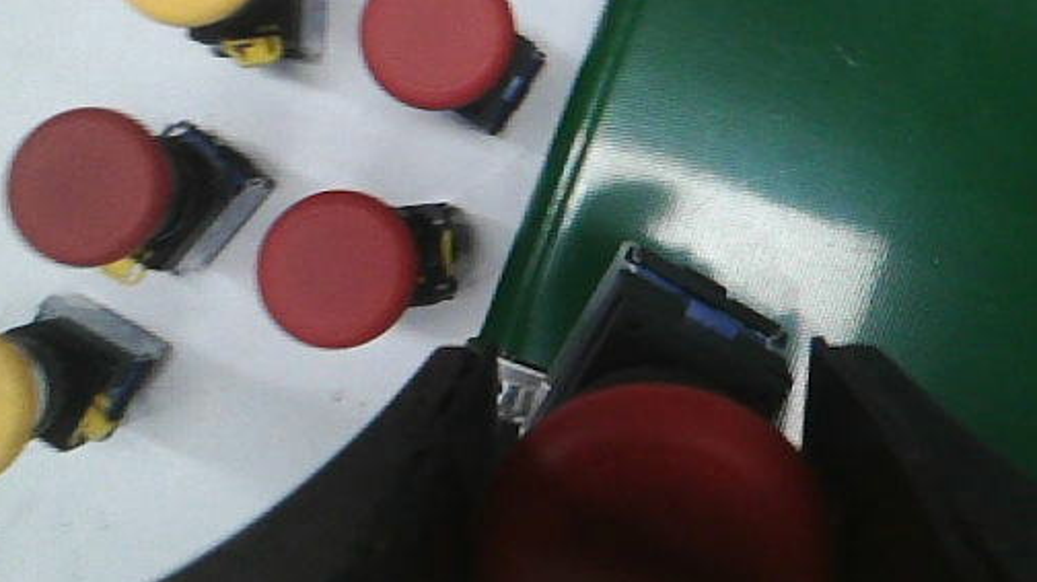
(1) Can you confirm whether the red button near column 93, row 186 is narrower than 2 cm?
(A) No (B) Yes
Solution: (A) No
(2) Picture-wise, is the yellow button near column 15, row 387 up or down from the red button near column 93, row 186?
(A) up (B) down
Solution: (B) down
